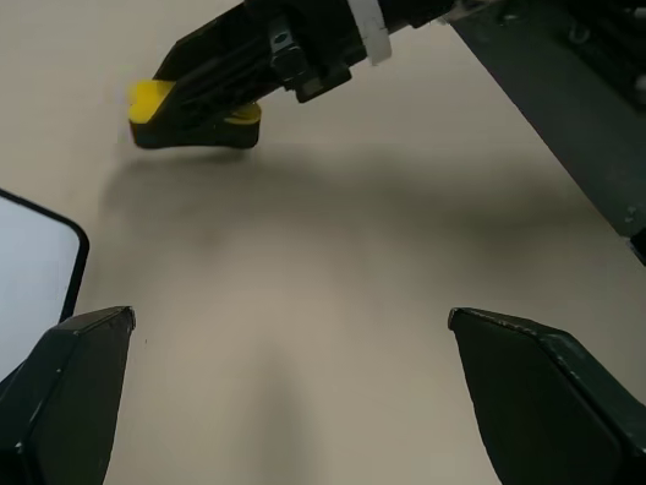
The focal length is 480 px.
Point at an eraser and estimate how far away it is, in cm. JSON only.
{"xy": [153, 101], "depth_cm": 24.1}
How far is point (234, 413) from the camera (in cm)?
18.0
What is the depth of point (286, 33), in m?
0.189
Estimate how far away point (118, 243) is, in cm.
23.3
